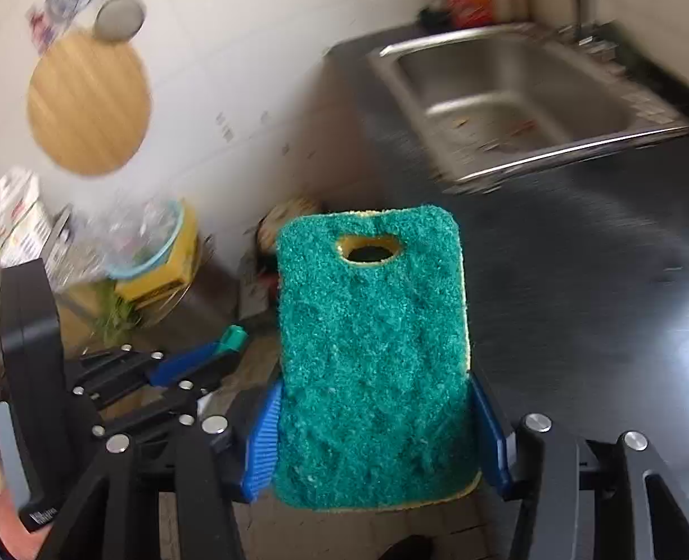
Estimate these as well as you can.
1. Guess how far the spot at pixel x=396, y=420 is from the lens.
90 mm.
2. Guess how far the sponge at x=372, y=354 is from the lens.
96 mm.
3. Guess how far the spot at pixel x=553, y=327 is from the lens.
213 mm.
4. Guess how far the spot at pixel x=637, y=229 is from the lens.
224 mm.
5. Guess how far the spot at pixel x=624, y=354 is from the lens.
181 mm.
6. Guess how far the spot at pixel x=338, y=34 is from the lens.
741 mm.
